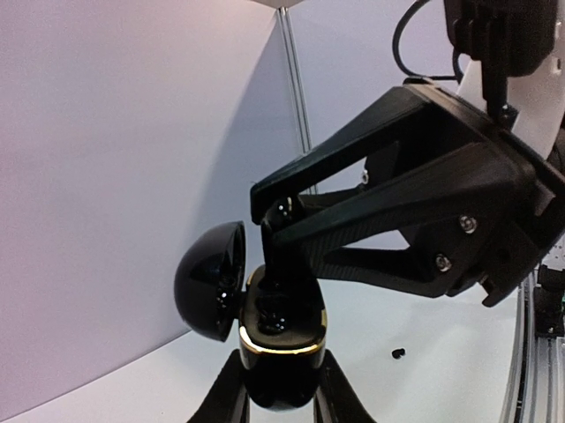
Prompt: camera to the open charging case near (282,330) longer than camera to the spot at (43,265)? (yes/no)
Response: No

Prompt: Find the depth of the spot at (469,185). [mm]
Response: 74 mm

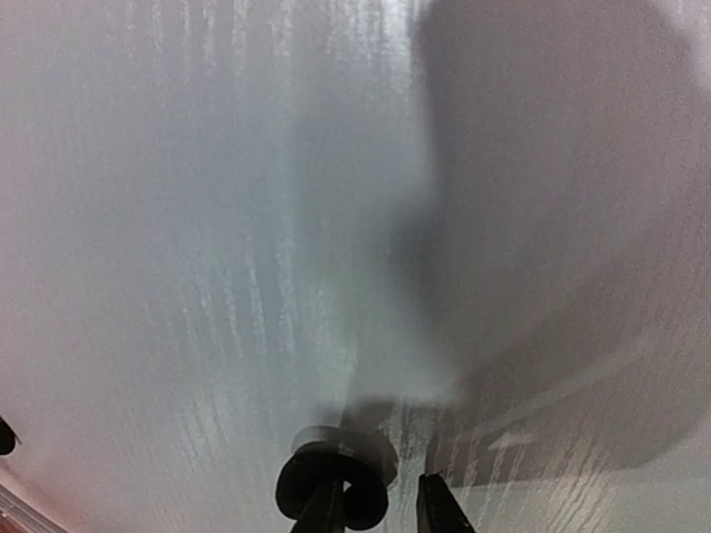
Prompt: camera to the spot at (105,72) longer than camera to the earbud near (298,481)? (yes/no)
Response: No

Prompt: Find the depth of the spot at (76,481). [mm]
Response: 179 mm

